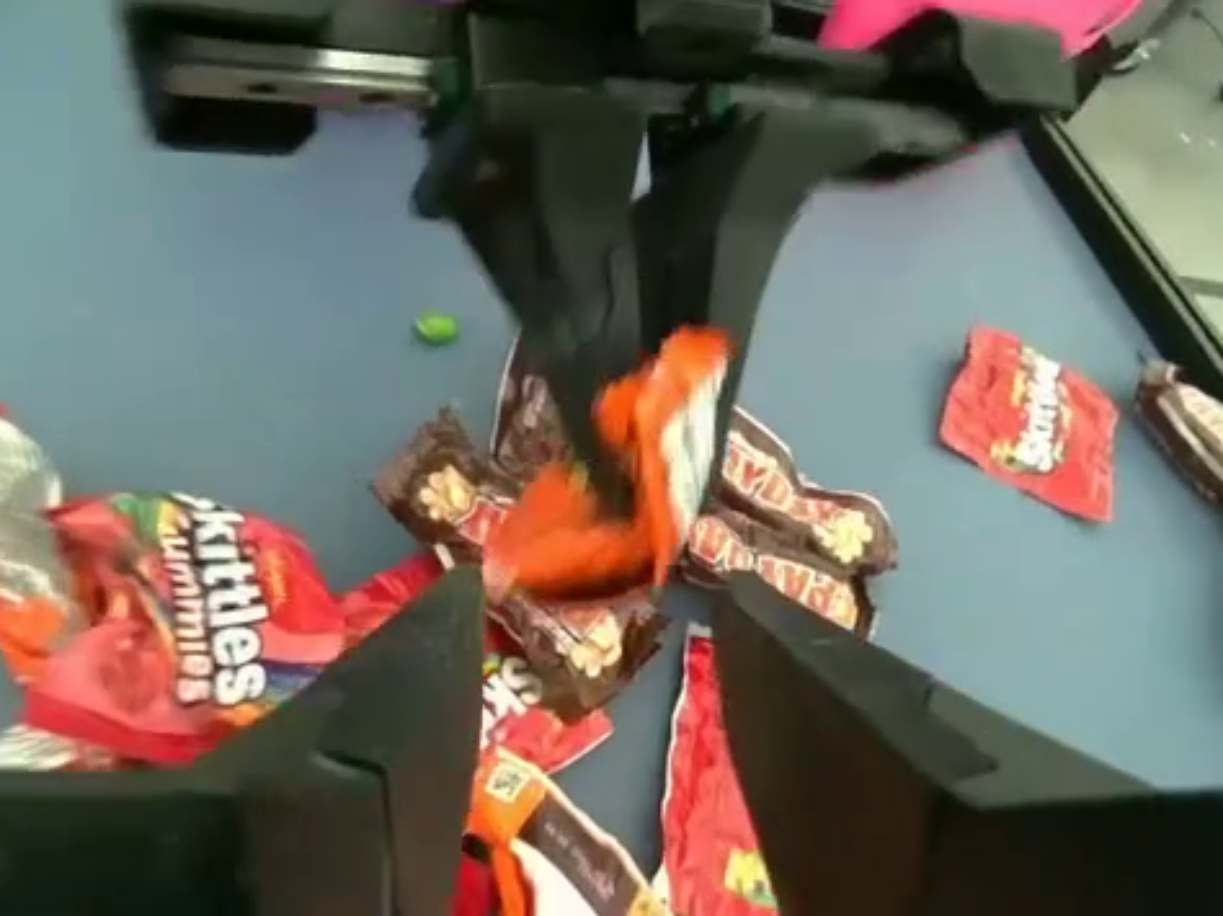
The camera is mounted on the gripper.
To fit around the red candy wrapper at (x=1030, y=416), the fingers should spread 3 in.
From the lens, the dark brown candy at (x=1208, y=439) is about 14 in away.
